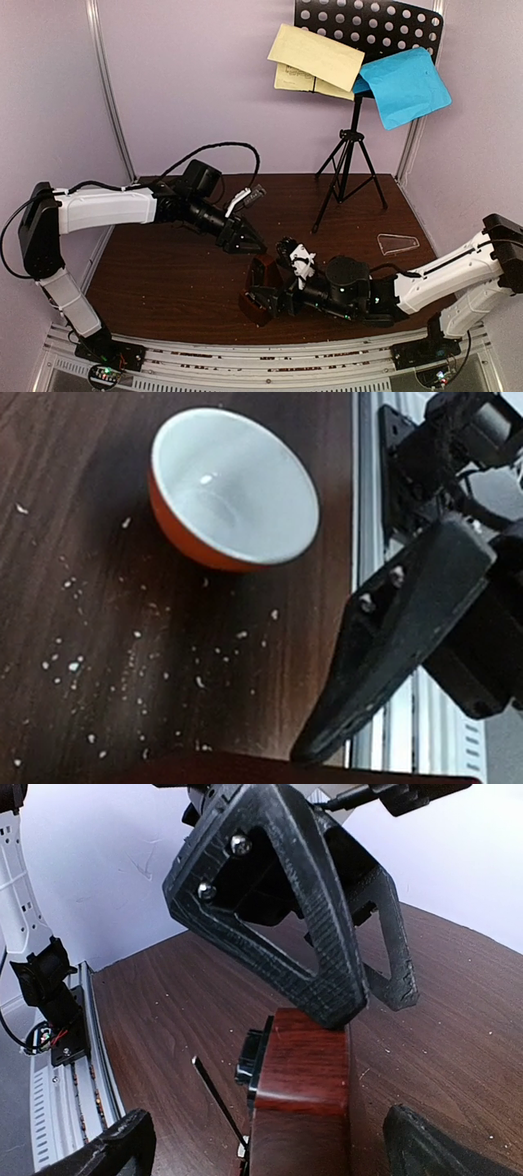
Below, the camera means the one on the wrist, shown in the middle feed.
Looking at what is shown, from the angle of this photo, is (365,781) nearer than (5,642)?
Yes

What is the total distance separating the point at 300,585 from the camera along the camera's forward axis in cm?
39.0

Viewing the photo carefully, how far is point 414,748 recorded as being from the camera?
0.373 m

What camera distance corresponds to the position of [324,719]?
0.441ft

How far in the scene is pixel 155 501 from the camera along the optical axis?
0.299m

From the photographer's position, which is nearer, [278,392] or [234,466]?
[234,466]

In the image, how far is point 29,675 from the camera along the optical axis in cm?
25.8

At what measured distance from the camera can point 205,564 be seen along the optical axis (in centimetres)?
31.7

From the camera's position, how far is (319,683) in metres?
0.358

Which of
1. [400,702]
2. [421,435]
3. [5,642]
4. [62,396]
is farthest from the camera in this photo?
[421,435]

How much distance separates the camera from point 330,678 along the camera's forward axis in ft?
0.526

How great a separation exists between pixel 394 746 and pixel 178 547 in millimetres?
207

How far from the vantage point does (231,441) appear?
0.354 meters

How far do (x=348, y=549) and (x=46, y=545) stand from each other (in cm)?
24.4

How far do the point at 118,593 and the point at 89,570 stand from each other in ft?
0.073

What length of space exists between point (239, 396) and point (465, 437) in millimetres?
206

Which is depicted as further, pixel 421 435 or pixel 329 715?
pixel 421 435

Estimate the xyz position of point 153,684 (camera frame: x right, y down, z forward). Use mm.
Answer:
(-61, 55, 294)

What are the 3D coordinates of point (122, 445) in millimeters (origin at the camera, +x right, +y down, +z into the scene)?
(-99, -101, 360)

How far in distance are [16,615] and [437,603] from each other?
0.223 metres

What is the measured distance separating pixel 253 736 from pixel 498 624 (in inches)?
7.22

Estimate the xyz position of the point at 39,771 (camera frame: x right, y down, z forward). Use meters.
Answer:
(-0.110, 0.092, 0.239)

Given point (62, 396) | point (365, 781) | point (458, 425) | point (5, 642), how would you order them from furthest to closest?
point (458, 425)
point (62, 396)
point (5, 642)
point (365, 781)
